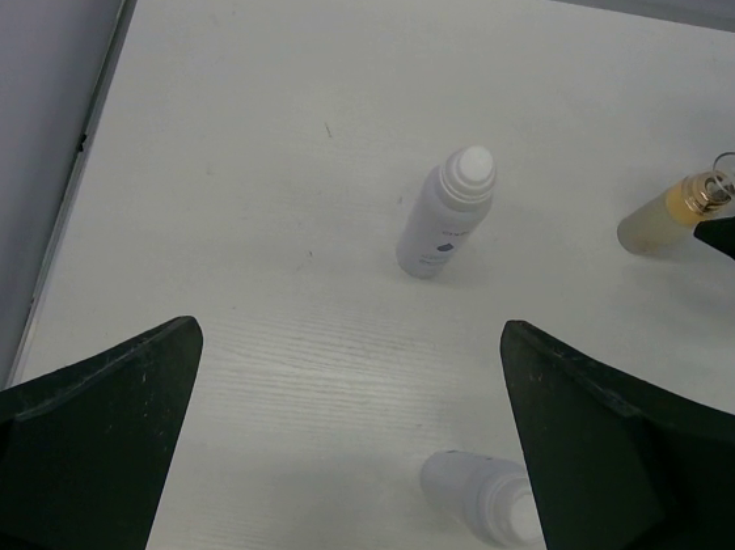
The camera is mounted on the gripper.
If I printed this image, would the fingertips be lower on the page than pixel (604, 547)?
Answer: No
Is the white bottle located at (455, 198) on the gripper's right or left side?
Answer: Right
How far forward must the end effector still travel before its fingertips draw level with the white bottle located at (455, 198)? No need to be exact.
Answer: About 13 centimeters
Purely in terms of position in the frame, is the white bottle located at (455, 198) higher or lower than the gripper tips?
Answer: Higher
